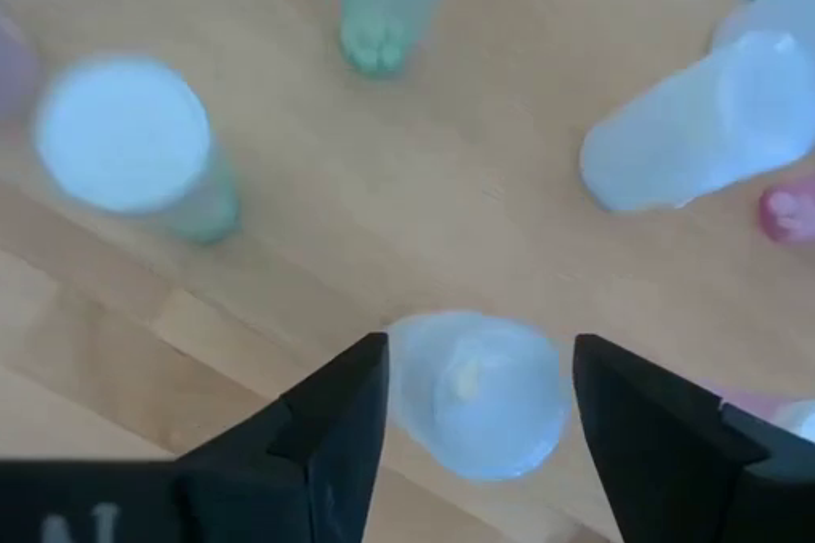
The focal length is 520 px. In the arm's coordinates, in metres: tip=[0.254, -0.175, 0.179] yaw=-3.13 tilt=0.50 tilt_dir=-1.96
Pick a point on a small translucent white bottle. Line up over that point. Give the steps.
Small translucent white bottle: at (482, 386)
Going straight down, the gripper lands at: (478, 363)
Gap right in the image ≈ -0.001 m
Gap up in the image ≈ -0.004 m
Image right, in the arm's axes = (cos(yaw), sin(yaw)) = (cos(-3.13), sin(-3.13)) = (-1.000, -0.012)
Image up, in the arm's axes = (-sin(yaw), cos(yaw)) = (0.012, -1.000)
Move = gap right · image right + gap up · image up = -0.001 · (-1.000, -0.012) + (-0.004) · (0.012, -1.000) = (0.001, 0.004) m
Target = tip + move = (0.254, -0.175) + (0.001, 0.004) = (0.255, -0.171) m
Distance to move = √(0.001² + 0.004²) = 0.004 m
Lined up already (within 0.02 m)? 0.004 < 0.02, so yes
